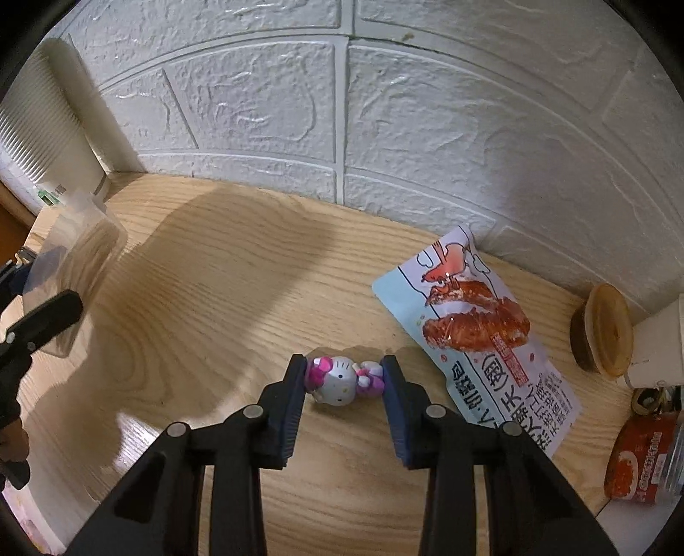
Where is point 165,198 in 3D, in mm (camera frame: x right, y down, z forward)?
(-136, -70, 164)

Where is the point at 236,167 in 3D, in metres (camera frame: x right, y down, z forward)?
(-0.072, -0.085, 0.161)

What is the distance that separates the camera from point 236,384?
0.12m

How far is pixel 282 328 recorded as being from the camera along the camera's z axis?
13.2 cm

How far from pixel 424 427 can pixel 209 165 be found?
205 millimetres

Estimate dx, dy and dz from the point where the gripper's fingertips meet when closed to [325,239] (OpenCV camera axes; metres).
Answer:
(-0.010, -0.065, 0.022)

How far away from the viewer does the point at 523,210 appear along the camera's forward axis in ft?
0.39

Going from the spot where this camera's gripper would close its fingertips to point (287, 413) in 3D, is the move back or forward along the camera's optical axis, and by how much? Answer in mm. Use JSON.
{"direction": "back", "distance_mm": 55}

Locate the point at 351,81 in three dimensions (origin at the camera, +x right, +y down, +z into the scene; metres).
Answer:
(0.005, -0.096, 0.094)

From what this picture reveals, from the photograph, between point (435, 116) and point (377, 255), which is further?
point (377, 255)

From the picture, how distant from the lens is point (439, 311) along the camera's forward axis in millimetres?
132

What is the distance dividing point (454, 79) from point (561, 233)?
10.8cm

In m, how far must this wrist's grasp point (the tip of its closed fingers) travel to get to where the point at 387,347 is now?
0.02

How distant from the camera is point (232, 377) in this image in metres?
0.12

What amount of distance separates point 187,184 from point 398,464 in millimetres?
232

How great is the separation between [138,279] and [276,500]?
0.526ft

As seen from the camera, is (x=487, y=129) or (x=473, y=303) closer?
(x=487, y=129)

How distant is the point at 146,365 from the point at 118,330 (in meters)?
0.04

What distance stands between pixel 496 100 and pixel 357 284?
11.7 centimetres

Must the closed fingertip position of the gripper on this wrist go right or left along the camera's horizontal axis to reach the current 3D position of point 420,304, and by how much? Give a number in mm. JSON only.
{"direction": "right", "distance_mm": 41}

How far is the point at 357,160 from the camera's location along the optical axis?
5.29 inches

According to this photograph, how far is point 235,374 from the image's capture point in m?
0.12

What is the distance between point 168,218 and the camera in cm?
15.6

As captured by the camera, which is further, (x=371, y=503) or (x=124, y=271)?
(x=124, y=271)

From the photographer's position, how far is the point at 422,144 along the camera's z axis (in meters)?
0.11
